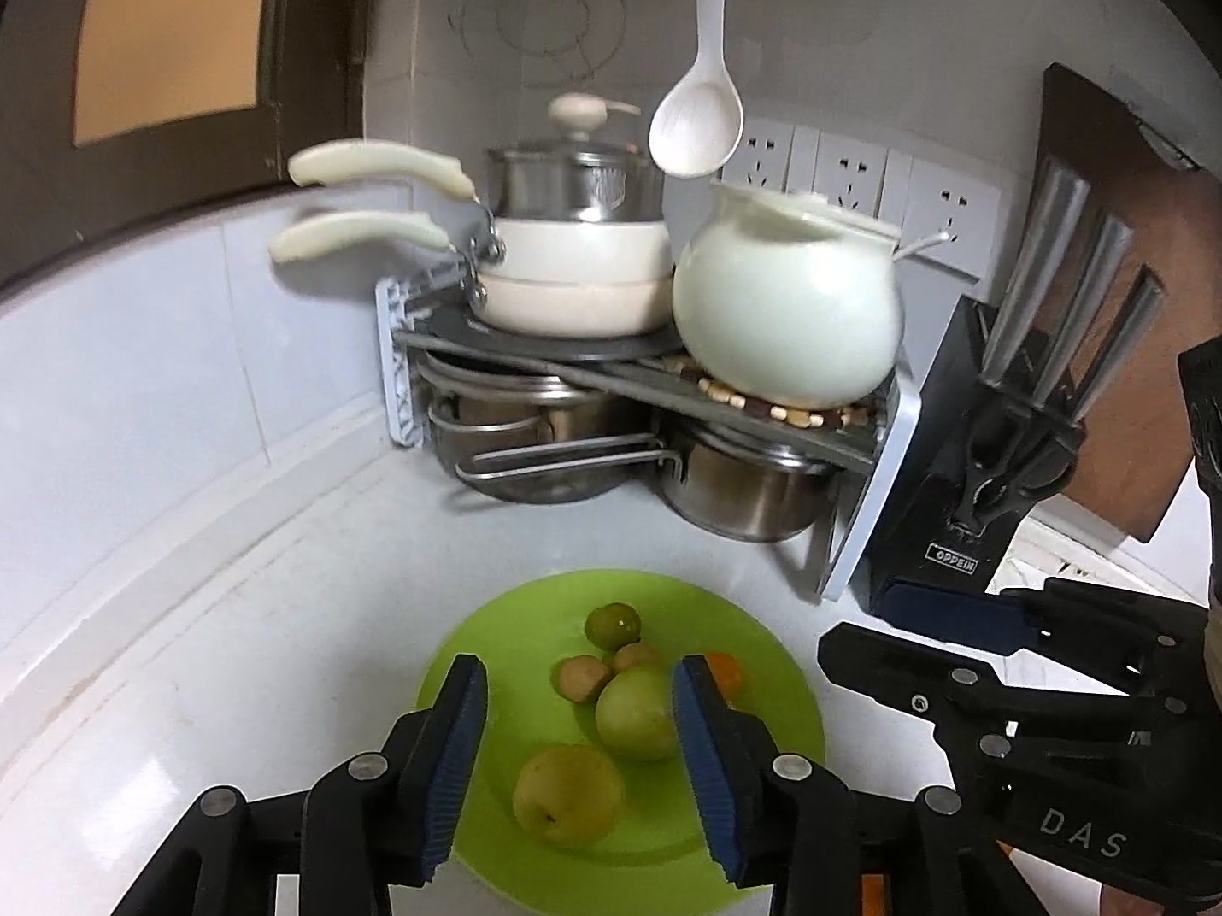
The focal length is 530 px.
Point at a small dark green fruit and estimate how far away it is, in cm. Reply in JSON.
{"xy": [613, 626], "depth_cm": 29.7}
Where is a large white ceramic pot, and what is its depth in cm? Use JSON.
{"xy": [787, 314], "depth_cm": 25.0}
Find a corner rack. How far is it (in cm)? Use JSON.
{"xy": [629, 383], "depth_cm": 32.2}
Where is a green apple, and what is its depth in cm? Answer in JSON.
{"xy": [637, 712], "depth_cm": 23.3}
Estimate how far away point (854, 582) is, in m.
0.375
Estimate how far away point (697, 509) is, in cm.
40.3
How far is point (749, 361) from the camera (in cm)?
27.9
